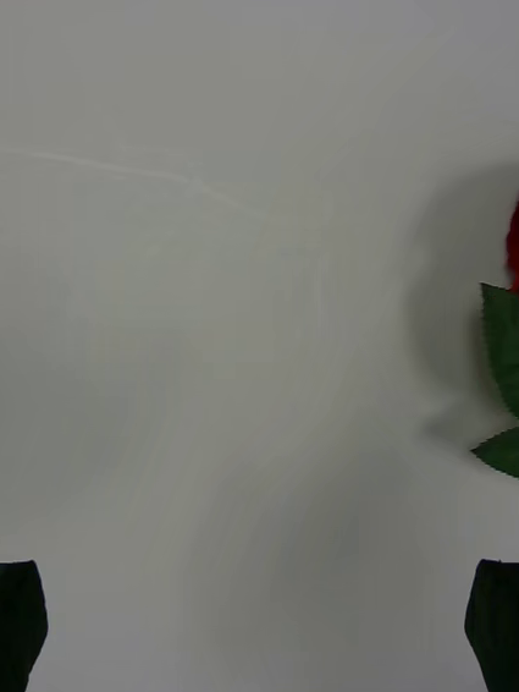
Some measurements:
[request] Along the viewing direction, how far away is point (128,297), in centimeters?
[reply] 21 cm
[request] Estimate the distance that separates point (175,61) and point (158,586). Report lengths in centimeters.
[reply] 24 cm
[request] please estimate depth for point (66,229)
Report lengths in centimeters.
[reply] 20 cm
[request] What distance separates point (158,586) from the camera, in centimeters?
[reply] 23 cm
[request] Find the real distance, not the image one, between point (373,665) and point (419,98). Report lengths in centimeters.
[reply] 28 cm
[request] Point (354,23): more than 50 cm from the lens or not?
[reply] no
[request] How long would a straight line from point (66,229) to point (354,23) be, in centimeters?
[reply] 15 cm
[request] Between point (373,665) and point (419,98), which is further from where the shot was taken?
[reply] point (373,665)
